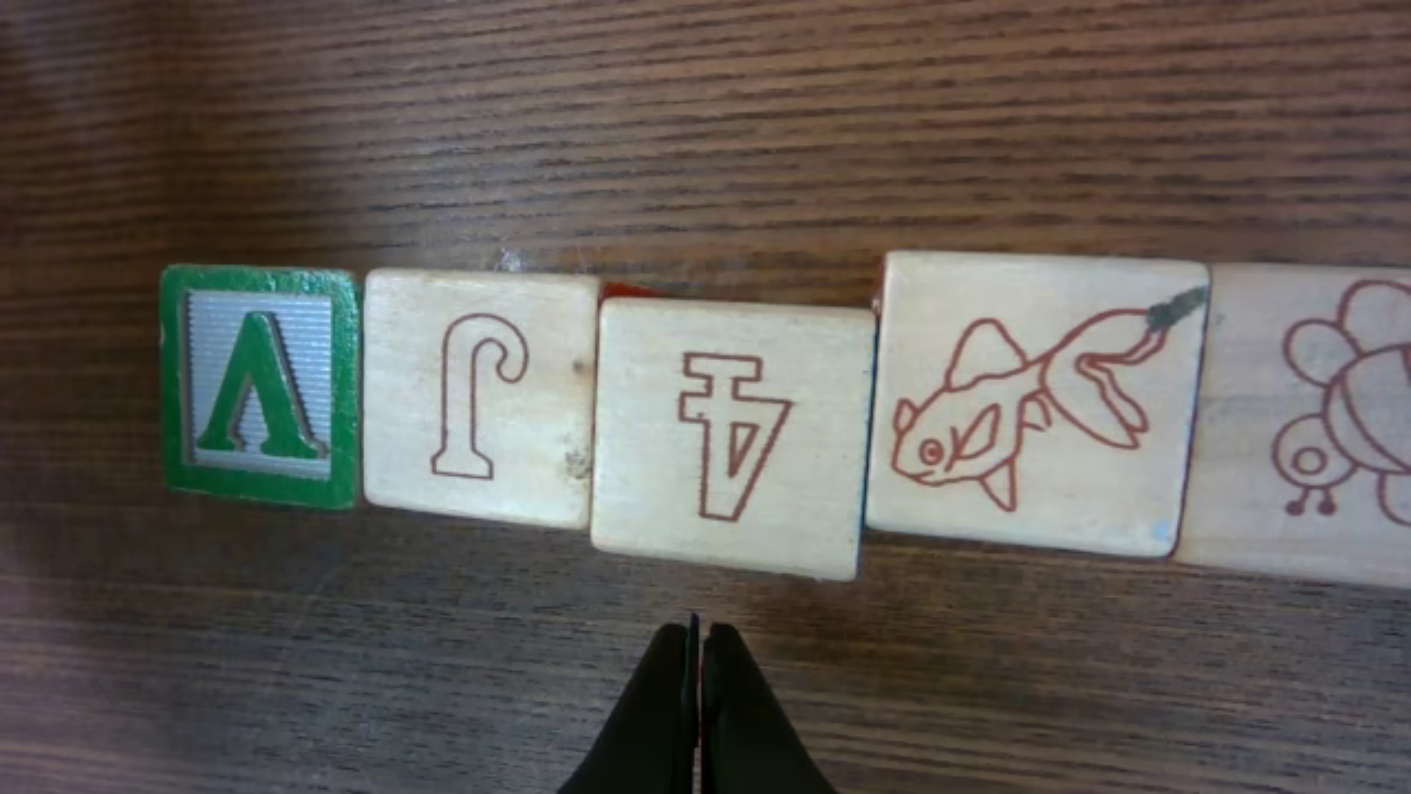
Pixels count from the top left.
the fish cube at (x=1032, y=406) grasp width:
3 cm
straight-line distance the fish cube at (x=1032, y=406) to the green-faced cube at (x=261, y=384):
9 cm
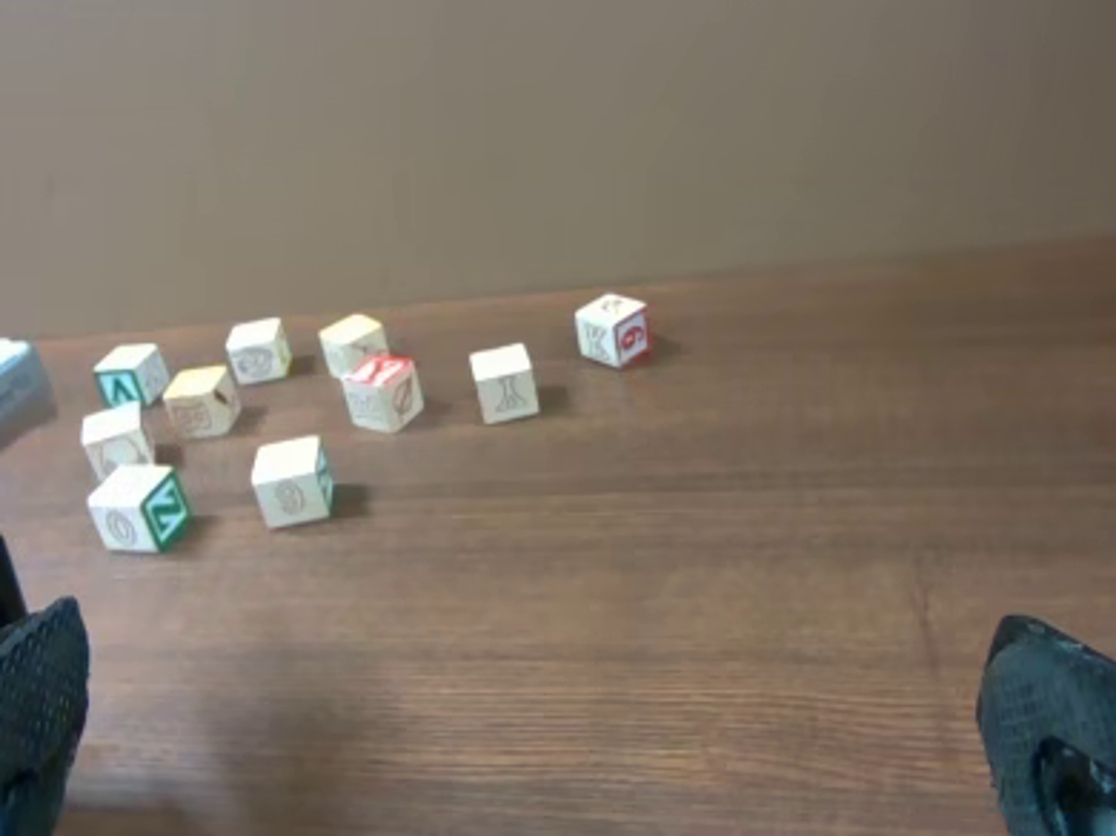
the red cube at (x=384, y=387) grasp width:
4 cm
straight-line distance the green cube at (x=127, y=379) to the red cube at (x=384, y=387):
19 cm
